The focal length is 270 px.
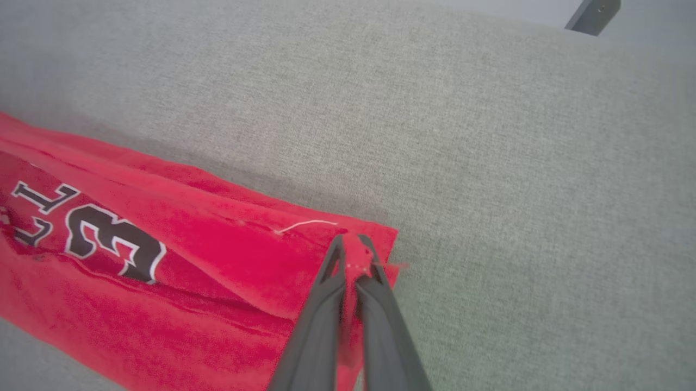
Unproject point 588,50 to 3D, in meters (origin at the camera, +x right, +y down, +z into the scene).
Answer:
(0.208, -0.125, 0.220)

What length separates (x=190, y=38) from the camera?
0.237 meters

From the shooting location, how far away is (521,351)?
0.485ft

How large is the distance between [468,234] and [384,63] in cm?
14.7

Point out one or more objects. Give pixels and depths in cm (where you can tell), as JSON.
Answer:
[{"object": "garment", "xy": [136, 260], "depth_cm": 16.6}, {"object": "dark bar", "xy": [592, 13]}]

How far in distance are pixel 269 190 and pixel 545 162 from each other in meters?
0.192

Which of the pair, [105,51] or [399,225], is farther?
[105,51]

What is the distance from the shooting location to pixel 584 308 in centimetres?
15.3

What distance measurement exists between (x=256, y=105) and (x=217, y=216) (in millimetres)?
93

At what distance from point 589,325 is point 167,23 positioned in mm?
407

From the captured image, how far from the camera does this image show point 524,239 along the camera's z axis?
0.545 feet

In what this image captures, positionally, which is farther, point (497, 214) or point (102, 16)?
point (102, 16)

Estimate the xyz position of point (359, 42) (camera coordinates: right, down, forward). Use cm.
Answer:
(1.0, -13.0, 22.6)

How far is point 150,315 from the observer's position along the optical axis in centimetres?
15.6

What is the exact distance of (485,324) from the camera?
6.02 inches

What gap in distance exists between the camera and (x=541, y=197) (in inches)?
6.89

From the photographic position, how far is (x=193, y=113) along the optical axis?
0.206m
